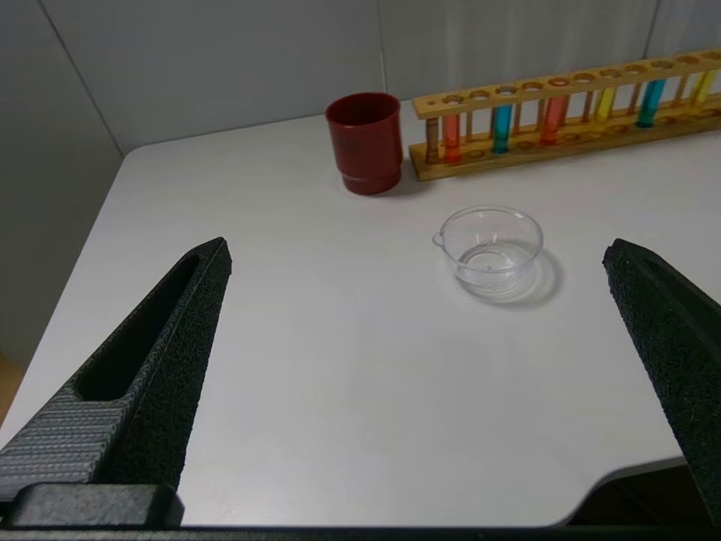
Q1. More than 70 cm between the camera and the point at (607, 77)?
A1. No

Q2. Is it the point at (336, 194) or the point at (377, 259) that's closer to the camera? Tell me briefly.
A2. The point at (377, 259) is closer to the camera.

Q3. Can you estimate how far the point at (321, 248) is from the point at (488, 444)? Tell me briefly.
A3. Roughly 25.5 cm.

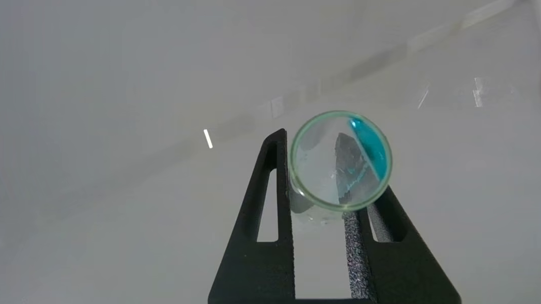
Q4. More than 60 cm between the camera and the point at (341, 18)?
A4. No

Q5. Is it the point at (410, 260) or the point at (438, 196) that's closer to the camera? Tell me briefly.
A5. The point at (410, 260) is closer to the camera.

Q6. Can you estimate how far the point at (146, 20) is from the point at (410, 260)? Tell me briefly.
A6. Roughly 38.9 cm.

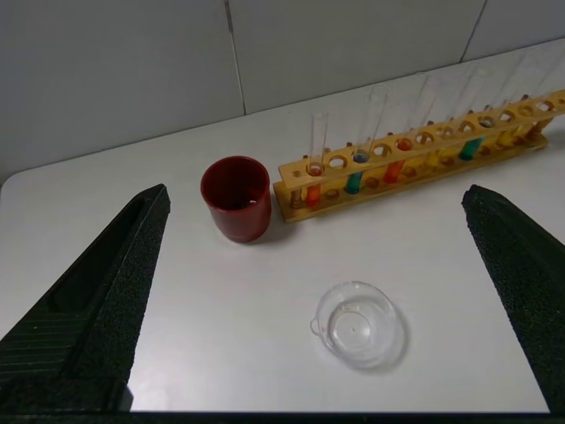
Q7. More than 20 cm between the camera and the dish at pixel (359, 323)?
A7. Yes

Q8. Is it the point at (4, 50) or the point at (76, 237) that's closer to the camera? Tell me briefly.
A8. The point at (4, 50) is closer to the camera.

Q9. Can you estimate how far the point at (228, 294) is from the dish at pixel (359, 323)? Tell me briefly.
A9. Roughly 16.6 cm.

